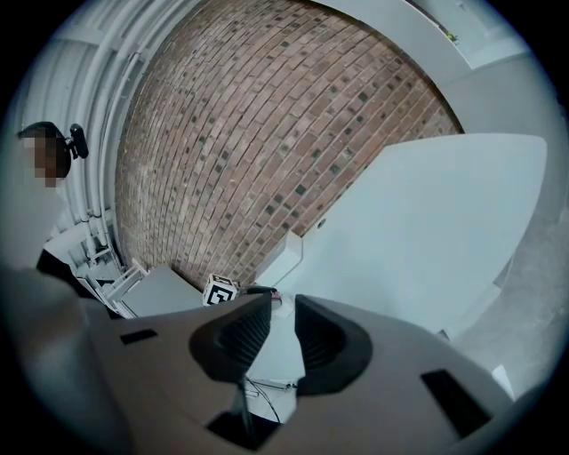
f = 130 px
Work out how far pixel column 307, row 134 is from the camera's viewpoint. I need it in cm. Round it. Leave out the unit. 52
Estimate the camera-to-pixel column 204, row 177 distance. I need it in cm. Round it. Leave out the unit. 65
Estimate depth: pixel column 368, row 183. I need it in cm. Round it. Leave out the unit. 44
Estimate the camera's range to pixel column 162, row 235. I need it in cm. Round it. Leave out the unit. 88
